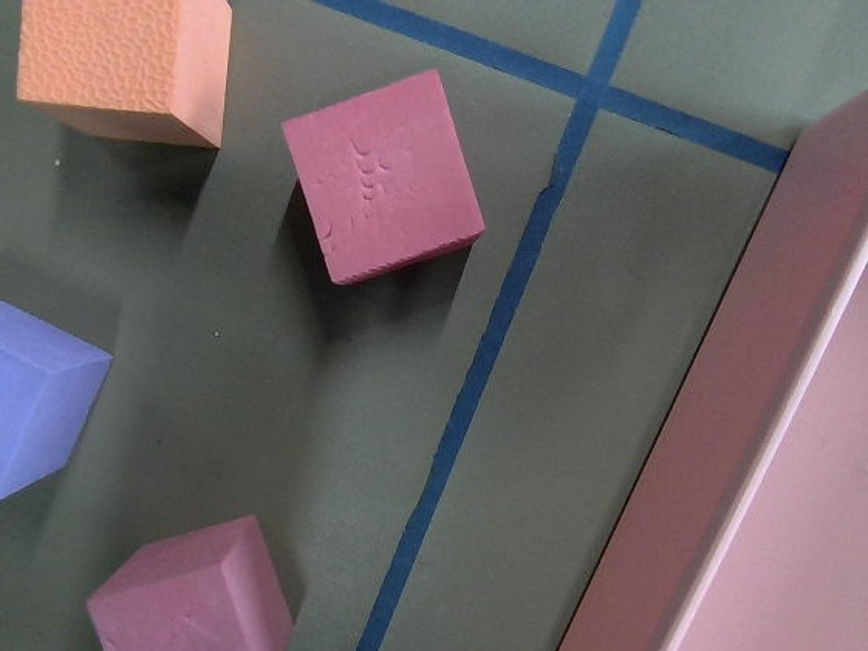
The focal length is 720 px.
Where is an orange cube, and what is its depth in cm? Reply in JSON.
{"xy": [119, 68], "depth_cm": 26.0}
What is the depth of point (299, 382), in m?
0.33
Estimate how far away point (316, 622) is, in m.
0.34
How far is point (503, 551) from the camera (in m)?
0.33
